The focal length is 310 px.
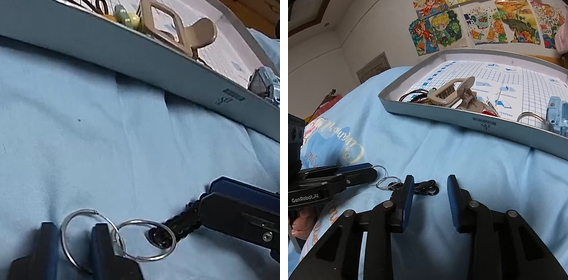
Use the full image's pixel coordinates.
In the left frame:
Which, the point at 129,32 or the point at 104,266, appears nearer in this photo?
the point at 104,266

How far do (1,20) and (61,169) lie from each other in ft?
0.256

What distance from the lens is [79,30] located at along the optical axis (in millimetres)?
148

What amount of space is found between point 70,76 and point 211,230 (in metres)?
0.111

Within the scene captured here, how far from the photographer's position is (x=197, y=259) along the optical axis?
0.140 m

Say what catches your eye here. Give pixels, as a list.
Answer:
- silver key ring (86, 241)

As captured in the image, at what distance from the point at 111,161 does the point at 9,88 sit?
0.057 metres

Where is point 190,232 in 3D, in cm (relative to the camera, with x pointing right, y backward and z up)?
(2.5, -14.6, -4.3)

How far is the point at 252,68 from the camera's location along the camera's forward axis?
389 millimetres

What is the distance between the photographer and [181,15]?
0.342 m

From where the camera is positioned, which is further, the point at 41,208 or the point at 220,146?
the point at 220,146

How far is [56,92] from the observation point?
150 millimetres

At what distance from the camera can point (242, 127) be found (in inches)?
9.65

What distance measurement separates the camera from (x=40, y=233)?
97mm

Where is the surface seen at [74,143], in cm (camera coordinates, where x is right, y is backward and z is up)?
(-2.9, -13.6, -0.2)

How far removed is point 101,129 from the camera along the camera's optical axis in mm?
153

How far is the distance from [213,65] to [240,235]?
0.193m

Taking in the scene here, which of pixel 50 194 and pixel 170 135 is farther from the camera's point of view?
pixel 170 135
